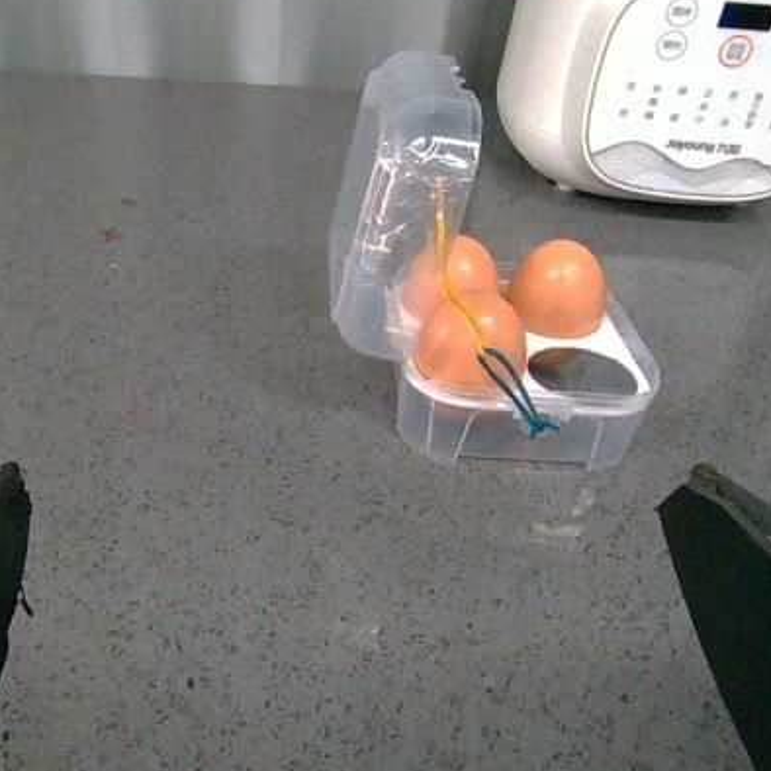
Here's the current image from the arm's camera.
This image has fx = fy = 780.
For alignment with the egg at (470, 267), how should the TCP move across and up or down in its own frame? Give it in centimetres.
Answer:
right by 7.2, then down by 7.1
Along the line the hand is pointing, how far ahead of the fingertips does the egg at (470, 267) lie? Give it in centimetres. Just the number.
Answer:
21.7
